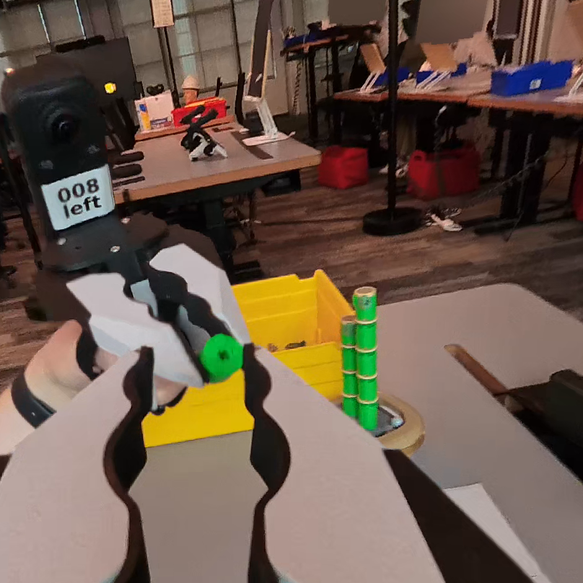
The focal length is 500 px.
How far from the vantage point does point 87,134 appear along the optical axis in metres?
0.26

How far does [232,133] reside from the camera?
267.3 cm

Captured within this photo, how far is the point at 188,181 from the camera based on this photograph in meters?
1.70

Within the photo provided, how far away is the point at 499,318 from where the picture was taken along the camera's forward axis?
29.81 inches

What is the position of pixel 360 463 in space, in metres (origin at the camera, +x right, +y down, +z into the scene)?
(0.012, 0.032, 0.091)

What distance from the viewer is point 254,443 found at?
104mm

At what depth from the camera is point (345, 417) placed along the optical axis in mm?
104

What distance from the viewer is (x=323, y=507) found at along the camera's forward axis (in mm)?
79

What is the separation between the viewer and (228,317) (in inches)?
8.12

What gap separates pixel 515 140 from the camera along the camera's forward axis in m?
3.32
